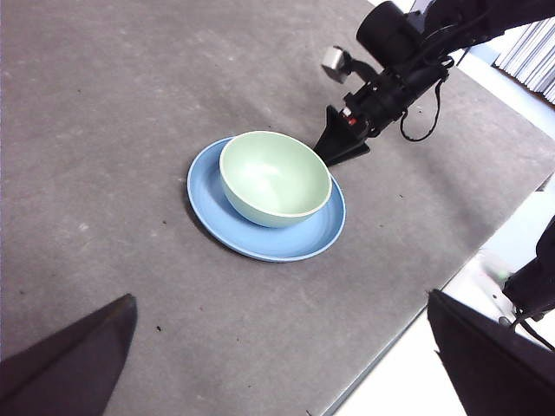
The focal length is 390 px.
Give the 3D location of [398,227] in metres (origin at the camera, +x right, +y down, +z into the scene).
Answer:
(0.159, 0.026, 0.548)

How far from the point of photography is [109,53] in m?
0.599

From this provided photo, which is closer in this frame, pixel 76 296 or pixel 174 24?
pixel 76 296

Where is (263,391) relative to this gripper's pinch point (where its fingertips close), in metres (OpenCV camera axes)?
(-0.020, 0.136, 0.235)

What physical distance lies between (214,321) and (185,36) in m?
0.522

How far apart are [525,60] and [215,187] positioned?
3402 millimetres

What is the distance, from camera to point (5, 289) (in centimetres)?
34.7

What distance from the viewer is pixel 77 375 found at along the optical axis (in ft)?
0.305

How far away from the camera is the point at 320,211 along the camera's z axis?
0.510 metres

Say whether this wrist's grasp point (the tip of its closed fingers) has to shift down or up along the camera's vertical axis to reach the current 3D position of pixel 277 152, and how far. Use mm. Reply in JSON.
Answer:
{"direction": "up", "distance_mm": 105}

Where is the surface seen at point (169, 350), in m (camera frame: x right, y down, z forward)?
(-0.103, 0.128, 0.356)

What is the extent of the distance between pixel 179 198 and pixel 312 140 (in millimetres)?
243

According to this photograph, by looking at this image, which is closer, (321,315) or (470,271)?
(321,315)

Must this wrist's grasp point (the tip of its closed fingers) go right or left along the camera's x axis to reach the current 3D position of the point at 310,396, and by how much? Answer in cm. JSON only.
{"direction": "right", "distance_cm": 2.4}

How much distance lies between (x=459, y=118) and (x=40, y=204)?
2.436ft

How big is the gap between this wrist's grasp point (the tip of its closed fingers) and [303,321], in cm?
30.4

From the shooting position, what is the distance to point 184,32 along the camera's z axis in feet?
2.284

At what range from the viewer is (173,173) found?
0.489 meters

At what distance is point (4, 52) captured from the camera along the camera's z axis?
533 millimetres

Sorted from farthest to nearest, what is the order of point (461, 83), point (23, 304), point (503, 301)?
point (461, 83) → point (503, 301) → point (23, 304)

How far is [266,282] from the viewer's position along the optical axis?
1.410 feet

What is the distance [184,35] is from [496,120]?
65.4 cm

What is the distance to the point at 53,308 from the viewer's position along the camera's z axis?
350mm

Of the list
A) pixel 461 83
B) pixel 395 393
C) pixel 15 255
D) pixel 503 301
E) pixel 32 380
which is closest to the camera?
pixel 32 380

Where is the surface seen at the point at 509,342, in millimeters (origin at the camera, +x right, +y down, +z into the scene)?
(49, 29, 87)

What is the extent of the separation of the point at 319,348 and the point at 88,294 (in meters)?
0.228

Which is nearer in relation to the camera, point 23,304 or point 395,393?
point 23,304
